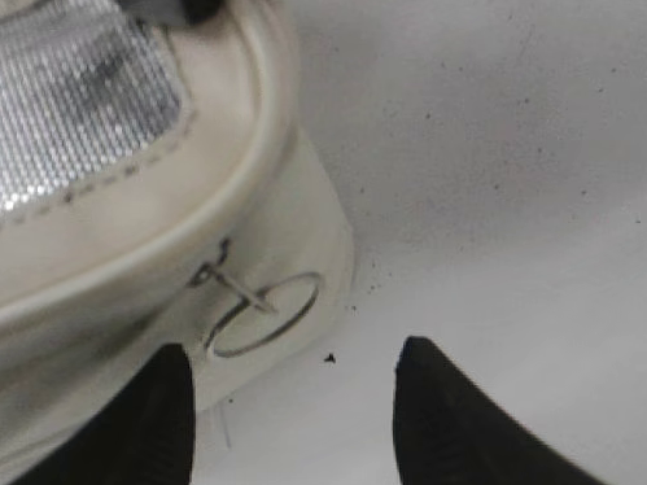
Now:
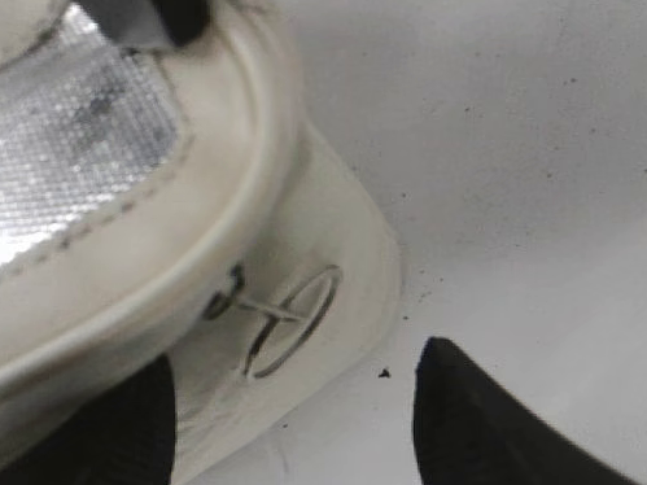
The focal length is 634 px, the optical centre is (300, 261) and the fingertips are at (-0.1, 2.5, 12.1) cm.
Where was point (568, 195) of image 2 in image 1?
[513, 206]
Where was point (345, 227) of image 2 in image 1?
[313, 213]
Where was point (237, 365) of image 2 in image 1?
[202, 336]
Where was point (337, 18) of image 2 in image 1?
[314, 12]
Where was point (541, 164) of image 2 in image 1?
[490, 175]
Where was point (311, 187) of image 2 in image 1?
[292, 175]
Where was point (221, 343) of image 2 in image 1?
[193, 312]
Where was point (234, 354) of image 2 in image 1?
[201, 326]
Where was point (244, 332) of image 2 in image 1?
[215, 307]
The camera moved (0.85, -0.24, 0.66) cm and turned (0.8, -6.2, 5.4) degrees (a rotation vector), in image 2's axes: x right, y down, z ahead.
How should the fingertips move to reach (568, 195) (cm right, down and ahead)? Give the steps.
In image 1: (513, 206)
Lens distortion: small
Corrected for the turn = (513, 206) rotated by (-0.8, 6.2, -5.4) degrees = (586, 189)
Parallax in x = 586 − 568 = 18 px
Pixels from centre = 586 − 300 = 286 px
Depth = (focal length × move right − pixels from centre × move ahead) ÷ parallax = (634 × 0.85 − 286 × 0.66) ÷ 18 = (538.9 − 188.76) ÷ 18 = 350.14 ÷ 18 = 19.5 cm
Right of the camera = (x − centre x) × depth ÷ focal length = (568 − 300) × 19.5 ÷ 634 = 8.2 cm
Down from the camera = (y − centre y) × depth ÷ focal length = (195 − 261) × 19.5 ÷ 634 = -2.0 cm
Offset = (right, down, depth) − fingertips = (8.2, -2.0, 19.5) − (-0.1, 2.5, 12.1) = (8.3, -4.5, 7.4) cm
Is that point where the fingertips would close? no
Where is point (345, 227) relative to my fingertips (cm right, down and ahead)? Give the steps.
In image 1: (313, 213)
Lens distortion: small
Corrected for the turn = (313, 213) rotated by (-0.8, 6.2, -5.4) degrees = (378, 217)
Parallax in x = 378 − 345 = 33 px
Pixels from centre = 378 − 300 = 78 px
Depth = (focal length × move right − pixels from centre × move ahead) ÷ parallax = (634 × 0.85 − 78 × 0.66) ÷ 33 = (538.9 − 51.48) ÷ 33 = 487.42 ÷ 33 = 14.8 cm
Right of the camera = (x − centre x) × depth ÷ focal length = (345 − 300) × 14.8 ÷ 634 = 1.1 cm
Down from the camera = (y − centre y) × depth ÷ focal length = (227 − 261) × 14.8 ÷ 634 = -0.8 cm
Offset = (right, down, depth) − fingertips = (1.1, -0.8, 14.8) − (-0.1, 2.5, 12.1) = (1.2, -3.3, 2.7) cm
Is that point where the fingertips would close? no
